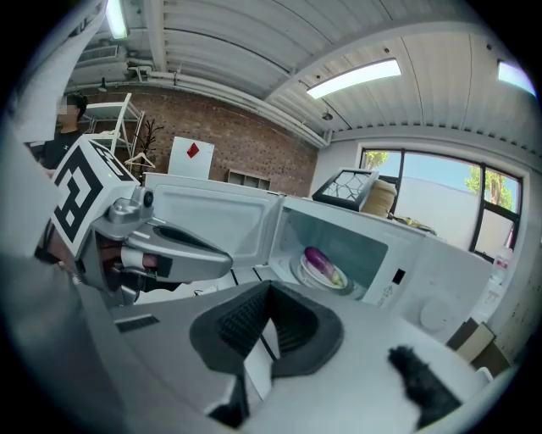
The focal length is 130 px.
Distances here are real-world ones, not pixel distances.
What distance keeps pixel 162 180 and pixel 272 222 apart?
0.995 feet

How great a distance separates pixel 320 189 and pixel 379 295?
250 millimetres

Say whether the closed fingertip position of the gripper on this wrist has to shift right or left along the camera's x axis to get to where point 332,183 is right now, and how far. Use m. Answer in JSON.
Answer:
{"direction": "right", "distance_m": 0.159}

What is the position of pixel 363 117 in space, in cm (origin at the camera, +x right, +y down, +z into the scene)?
(184.3, -200.7, 186.1)

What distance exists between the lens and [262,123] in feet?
7.46

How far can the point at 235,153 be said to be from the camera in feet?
7.17

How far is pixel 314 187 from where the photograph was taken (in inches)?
136.61

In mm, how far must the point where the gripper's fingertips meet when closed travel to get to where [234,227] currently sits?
255

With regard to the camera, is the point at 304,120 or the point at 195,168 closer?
the point at 195,168

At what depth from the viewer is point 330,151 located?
3.02 meters

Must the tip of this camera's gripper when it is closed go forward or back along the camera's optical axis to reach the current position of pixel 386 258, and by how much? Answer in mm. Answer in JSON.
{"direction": "forward", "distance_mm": 40}

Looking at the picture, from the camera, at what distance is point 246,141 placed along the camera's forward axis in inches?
87.77

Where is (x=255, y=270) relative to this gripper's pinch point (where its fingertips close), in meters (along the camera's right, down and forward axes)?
(-0.049, 0.124, 0.289)

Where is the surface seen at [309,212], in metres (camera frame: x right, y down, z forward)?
(0.085, -0.010, 0.288)

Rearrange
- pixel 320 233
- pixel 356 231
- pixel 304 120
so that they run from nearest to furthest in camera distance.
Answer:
pixel 356 231 < pixel 320 233 < pixel 304 120

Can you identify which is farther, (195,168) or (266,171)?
(266,171)

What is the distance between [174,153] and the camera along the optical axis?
49.03 inches

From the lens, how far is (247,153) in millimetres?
2306

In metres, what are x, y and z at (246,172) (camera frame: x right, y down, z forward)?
(-0.507, -0.868, 2.411)

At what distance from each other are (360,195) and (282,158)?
2844 mm

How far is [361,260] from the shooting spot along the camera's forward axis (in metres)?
0.37

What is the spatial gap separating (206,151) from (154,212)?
1.55 metres

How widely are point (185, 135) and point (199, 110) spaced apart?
19.74 inches

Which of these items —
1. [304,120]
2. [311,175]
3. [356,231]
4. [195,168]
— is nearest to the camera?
[356,231]

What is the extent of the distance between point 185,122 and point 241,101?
1.03m

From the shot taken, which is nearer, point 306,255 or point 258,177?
point 306,255

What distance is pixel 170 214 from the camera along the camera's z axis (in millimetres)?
254
